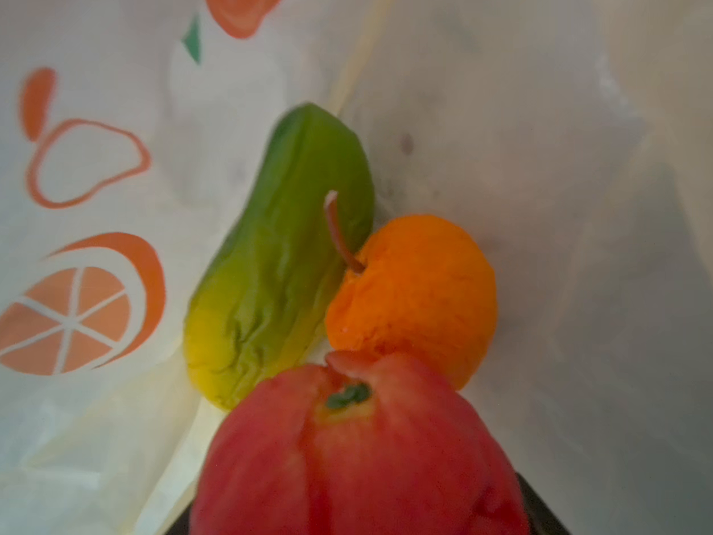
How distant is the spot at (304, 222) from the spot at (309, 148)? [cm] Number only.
2.1
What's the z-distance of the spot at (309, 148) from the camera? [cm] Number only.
11.9
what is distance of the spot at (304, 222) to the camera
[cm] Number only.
12.1
